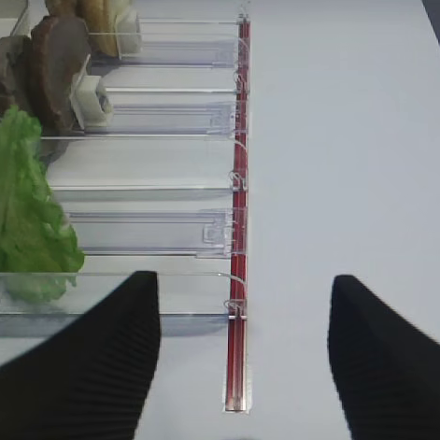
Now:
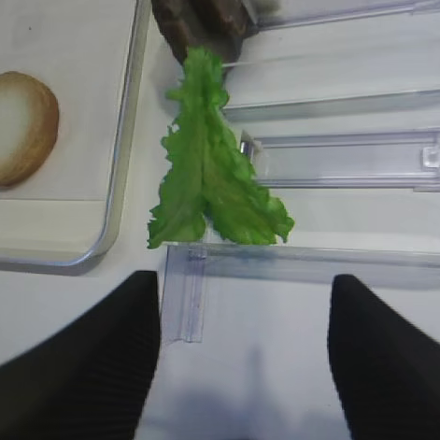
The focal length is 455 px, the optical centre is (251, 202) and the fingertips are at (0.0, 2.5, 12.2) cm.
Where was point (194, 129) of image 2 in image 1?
[5, 166]
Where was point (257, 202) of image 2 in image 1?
[51, 228]
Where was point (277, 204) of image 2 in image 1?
[69, 230]
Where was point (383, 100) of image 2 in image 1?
[178, 192]
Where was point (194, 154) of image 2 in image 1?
[0, 189]
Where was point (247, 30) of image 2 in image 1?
[73, 129]
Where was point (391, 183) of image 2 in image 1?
[177, 252]
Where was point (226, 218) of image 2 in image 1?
[20, 269]
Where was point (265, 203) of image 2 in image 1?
[58, 227]
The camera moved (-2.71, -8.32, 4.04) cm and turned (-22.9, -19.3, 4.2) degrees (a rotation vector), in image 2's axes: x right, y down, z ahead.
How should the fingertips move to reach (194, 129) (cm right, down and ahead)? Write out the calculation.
In image 1: (5, 166)
Lens distortion: small
With the camera's turn undone = (5, 166) rotated by (22.9, 19.3, -4.2) degrees = (156, -5)
Parallax in y = -5 − 129 = -134 px
Pixels from centre = -5 − 202 = -207 px
Depth = (focal length × move down − pixels from centre × move ahead) ÷ parallax = (455 × (-8.32) − (-207) × 4.04) ÷ (-134) = (-3785.6 − (-836.28)) ÷ (-134) = -2949.32 ÷ (-134) = 22.0 cm
Right of the camera = (x − centre x) × depth ÷ focal length = (194 − 251) × 22.0 ÷ 455 = -2.8 cm
Down from the camera = (y − centre y) × depth ÷ focal length = (129 − 202) × 22.0 ÷ 455 = -3.5 cm
From the fingertips = (right, down, depth) − fingertips = (-2.8, -3.5, 22.0) − (0.0, 2.5, 12.2) = (-2.8, -6.0, 9.8) cm
Between the fingers? no
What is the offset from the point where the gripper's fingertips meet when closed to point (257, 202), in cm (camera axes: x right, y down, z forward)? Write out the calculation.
In image 1: (51, 228)
Lens distortion: small
With the camera's turn undone = (51, 228) rotated by (22.9, 19.3, -4.2) degrees = (207, 53)
Parallax in y = 53 − 202 = -149 px
Pixels from centre = 53 − 202 = -149 px
Depth = (focal length × move down − pixels from centre × move ahead) ÷ parallax = (455 × (-8.32) − (-149) × 4.04) ÷ (-149) = (-3785.6 − (-601.96)) ÷ (-149) = -3183.64 ÷ (-149) = 21.4 cm
Right of the camera = (x − centre x) × depth ÷ focal length = (257 − 251) × 21.4 ÷ 455 = 0.3 cm
Down from the camera = (y − centre y) × depth ÷ focal length = (202 − 202) × 21.4 ÷ 455 = 0.0 cm
From the fingertips = (right, down, depth) − fingertips = (0.3, 0.0, 21.4) − (0.0, 2.5, 12.2) = (0.3, -2.5, 9.2) cm
Between the fingers? no
